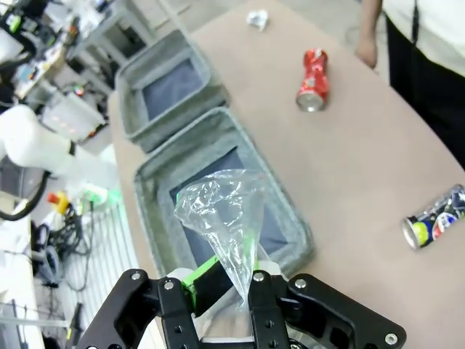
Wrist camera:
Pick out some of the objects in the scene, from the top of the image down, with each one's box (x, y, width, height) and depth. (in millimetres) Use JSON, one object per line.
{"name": "gray fabric bin", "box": [116, 30, 110, 123], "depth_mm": 657}
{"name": "crushed red can", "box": [296, 48, 33, 64], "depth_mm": 435}
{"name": "gray fabric bin", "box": [134, 108, 180, 168], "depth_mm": 503}
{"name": "black pepsi can", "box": [402, 184, 63, 65], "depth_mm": 284}

